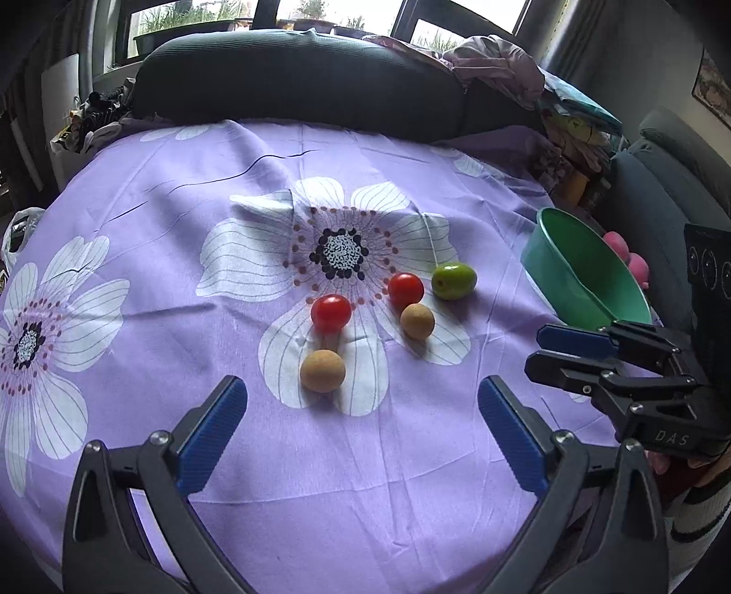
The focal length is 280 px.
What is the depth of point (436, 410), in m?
0.174
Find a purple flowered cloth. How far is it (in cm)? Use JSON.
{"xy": [183, 274], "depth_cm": 17.1}
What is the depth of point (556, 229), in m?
0.309
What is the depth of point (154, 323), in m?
0.141
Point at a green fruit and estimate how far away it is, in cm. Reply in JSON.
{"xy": [453, 281], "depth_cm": 22.7}
